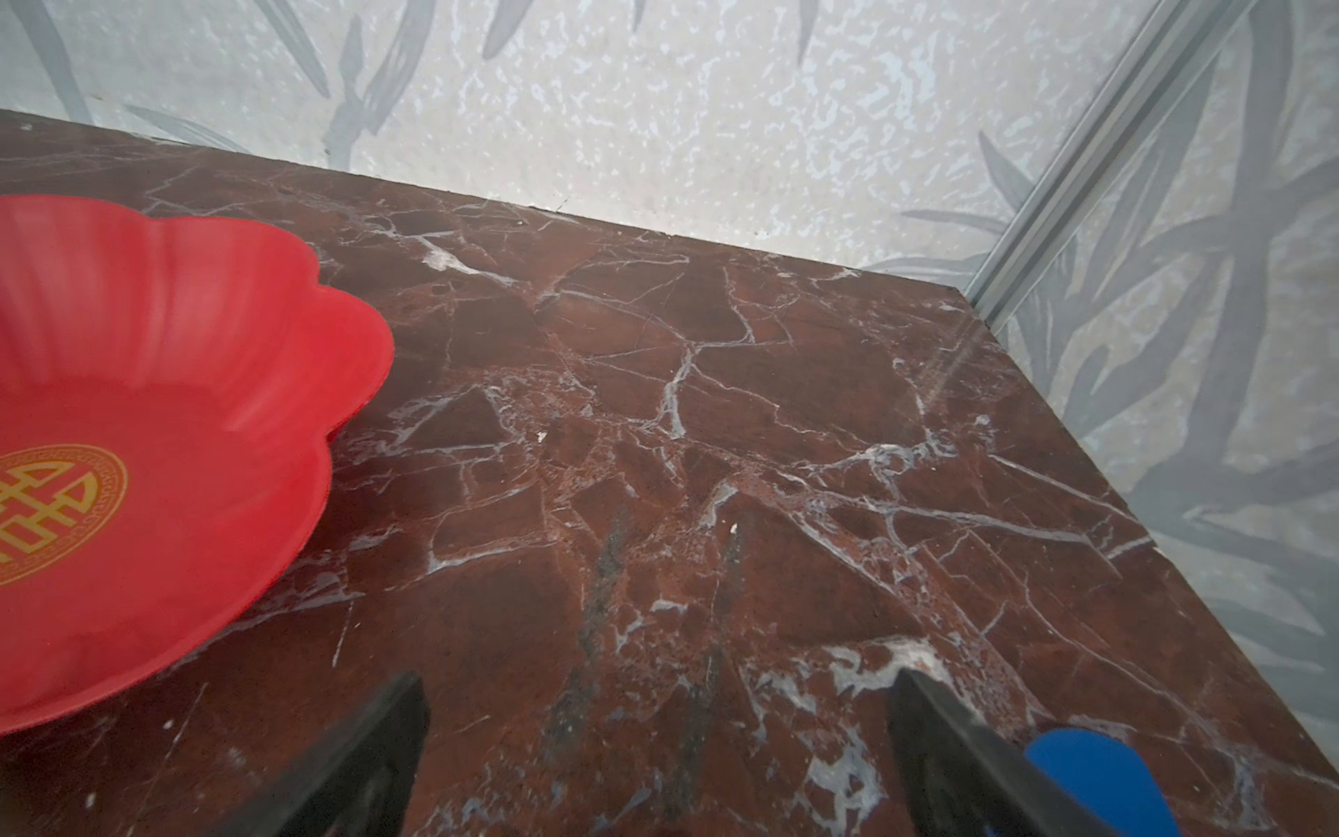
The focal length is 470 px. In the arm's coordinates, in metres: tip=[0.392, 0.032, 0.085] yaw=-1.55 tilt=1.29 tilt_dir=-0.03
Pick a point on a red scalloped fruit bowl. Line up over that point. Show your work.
Red scalloped fruit bowl: pixel (188, 367)
Where the gripper would land: (608, 786)
Offset right in the image: about -0.201 m
Offset up in the image: about 0.140 m
Image right, in the arm's axes = (cos(yaw), sin(yaw)) = (cos(-1.55), sin(-1.55)) = (0.021, -1.000)
Image up, in the arm's axes = (-sin(yaw), cos(yaw)) = (1.000, 0.021)
Move = offset right * image right + offset up * image up = -0.201 * (0.021, -1.000) + 0.140 * (1.000, 0.021) = (0.136, 0.204) m
Target = tip + move = (0.392, 0.032) + (0.136, 0.204) = (0.528, 0.236) m
Length of the move = sqrt(0.136^2 + 0.204^2) = 0.245 m
Lined up to begin with (within 0.02 m)? 0.245 >= 0.02, so no
